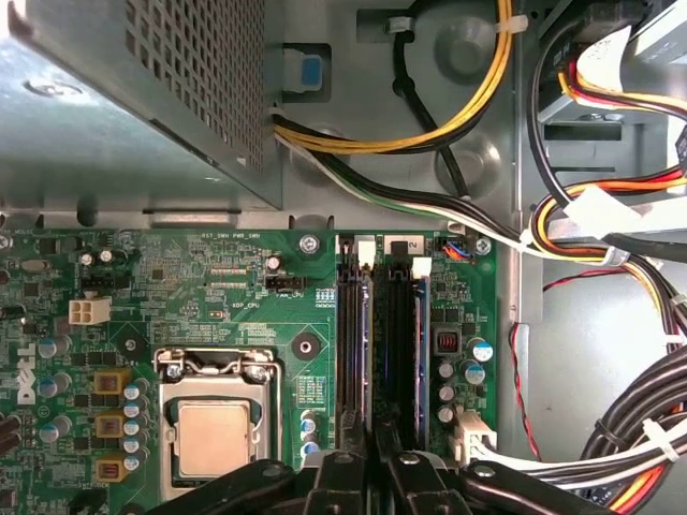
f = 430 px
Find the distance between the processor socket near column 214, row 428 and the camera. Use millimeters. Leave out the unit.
175
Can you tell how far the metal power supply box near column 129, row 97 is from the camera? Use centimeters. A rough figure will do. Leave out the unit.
6
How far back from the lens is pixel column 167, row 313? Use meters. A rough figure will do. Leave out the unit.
0.18
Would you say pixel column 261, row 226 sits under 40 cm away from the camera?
Yes.
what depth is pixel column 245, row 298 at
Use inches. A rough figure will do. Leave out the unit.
7
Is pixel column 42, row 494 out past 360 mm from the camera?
No.
